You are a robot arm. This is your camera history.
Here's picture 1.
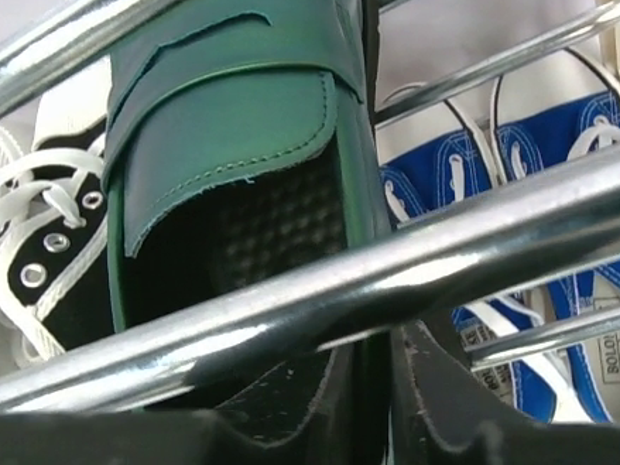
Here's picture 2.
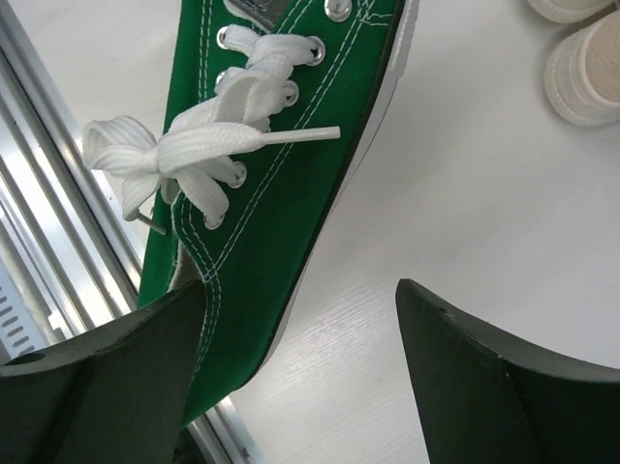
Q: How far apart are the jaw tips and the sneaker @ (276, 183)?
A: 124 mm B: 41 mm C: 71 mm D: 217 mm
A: B
